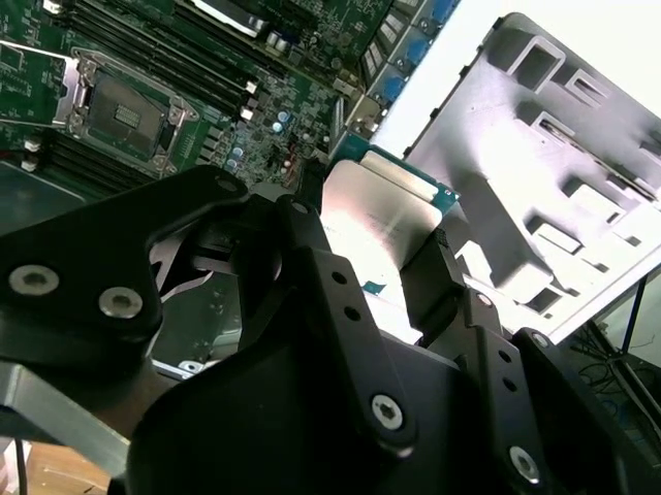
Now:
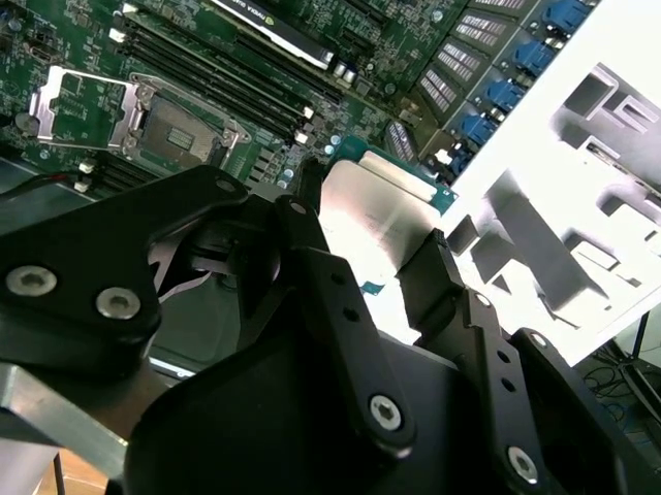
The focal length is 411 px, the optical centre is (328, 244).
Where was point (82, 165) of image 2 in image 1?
[27, 143]
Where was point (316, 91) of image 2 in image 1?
[260, 66]
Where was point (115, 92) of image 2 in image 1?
[58, 67]
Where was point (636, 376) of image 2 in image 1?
[626, 373]
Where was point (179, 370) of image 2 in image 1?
hidden
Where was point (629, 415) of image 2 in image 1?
[622, 412]
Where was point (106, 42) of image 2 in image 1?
[41, 14]
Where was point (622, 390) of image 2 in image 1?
[614, 387]
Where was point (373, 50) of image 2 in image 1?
[316, 22]
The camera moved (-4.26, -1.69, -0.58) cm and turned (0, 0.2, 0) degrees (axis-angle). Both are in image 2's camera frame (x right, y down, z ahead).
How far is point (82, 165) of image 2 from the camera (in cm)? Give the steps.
Match in image 1: (27, 143)
Lens distortion: small
With the camera's turn undone = (27, 143) rotated by (0, -0.2, 0) degrees = (25, 143)
Disparity in x = 25 − 82 = -57 px
Pixels from centre = 25 − 328 = -303 px
Depth = (focal length × move right − pixels from centre × move ahead) ÷ disparity = (411 × (-4.26) − (-303) × (-0.58)) ÷ (-57) = (-1750.86 − 175.74) ÷ (-57) = -1926.6 ÷ (-57) = 33.8 cm
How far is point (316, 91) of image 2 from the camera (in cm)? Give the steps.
Match in image 1: (260, 66)
Lens distortion: small
With the camera's turn undone = (260, 66) rotated by (0, -0.2, 0) degrees = (259, 66)
Disparity in x = 259 − 316 = -57 px
Pixels from centre = 259 − 328 = -69 px
Depth = (focal length × move right − pixels from centre × move ahead) ÷ disparity = (411 × (-4.26) − (-69) × (-0.58)) ÷ (-57) = (-1750.86 − 40.02) ÷ (-57) = -1790.88 ÷ (-57) = 31.4 cm
